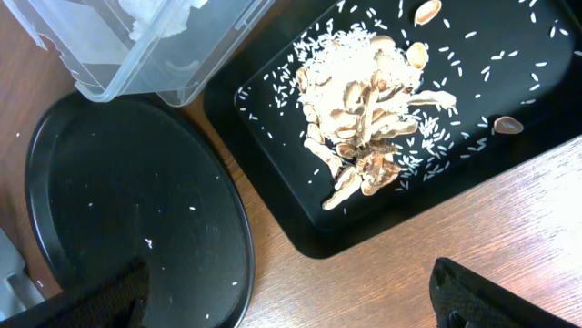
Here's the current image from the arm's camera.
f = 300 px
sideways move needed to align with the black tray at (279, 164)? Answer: 0.010 meters left
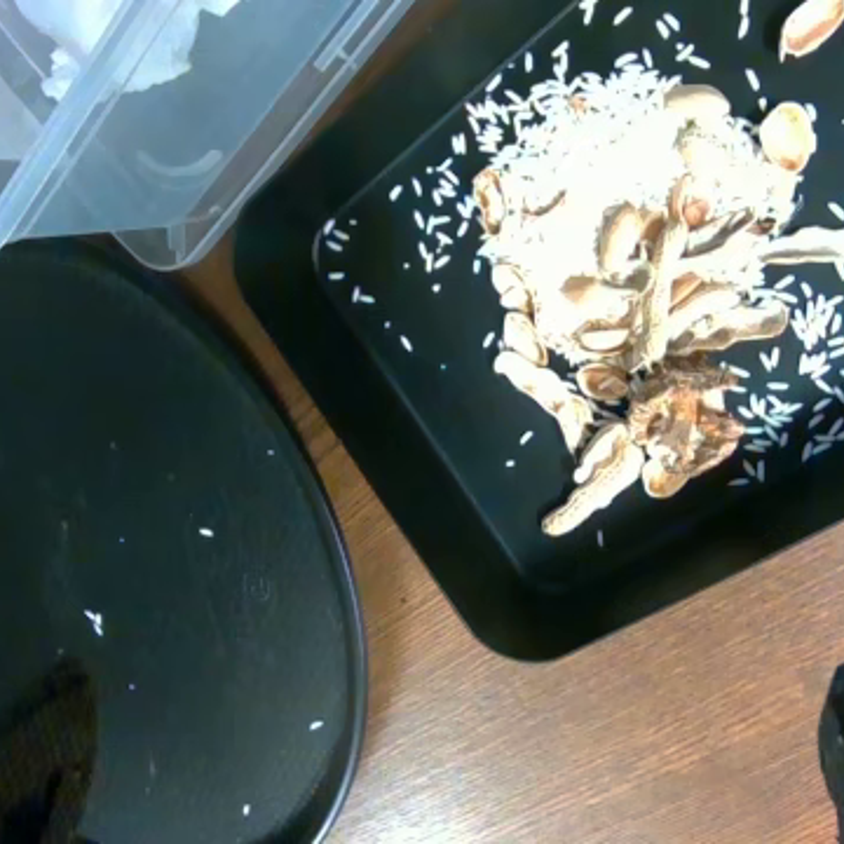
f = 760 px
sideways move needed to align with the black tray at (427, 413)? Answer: 0.012 meters left
